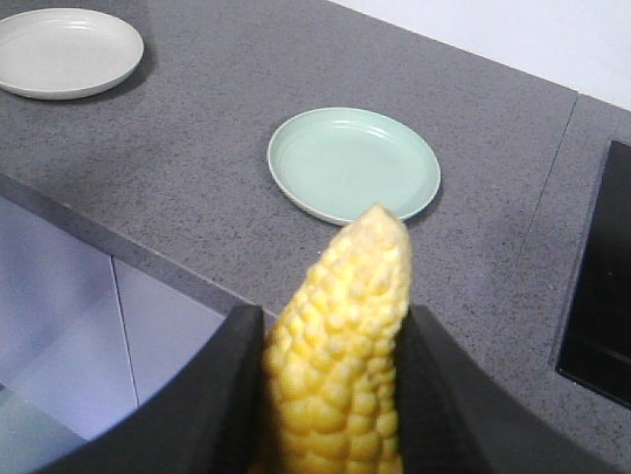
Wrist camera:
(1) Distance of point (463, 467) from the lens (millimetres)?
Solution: 66 millimeters
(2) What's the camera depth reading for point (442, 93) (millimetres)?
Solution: 818 millimeters
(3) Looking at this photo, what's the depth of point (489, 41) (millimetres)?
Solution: 886 millimeters
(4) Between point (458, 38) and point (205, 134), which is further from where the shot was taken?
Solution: point (458, 38)
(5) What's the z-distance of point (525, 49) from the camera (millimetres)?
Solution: 868 millimeters
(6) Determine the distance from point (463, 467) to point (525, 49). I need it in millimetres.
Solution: 914 millimeters
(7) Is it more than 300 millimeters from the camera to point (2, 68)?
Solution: yep
